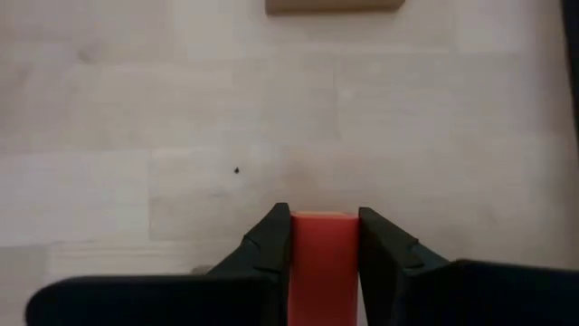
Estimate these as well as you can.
camera-to-red block seen at (324,263) distance:
3.6 inches
camera-to-pixel (394,275) distance:
2.6 inches
camera-to-pixel (510,132) distance:
6.2 inches
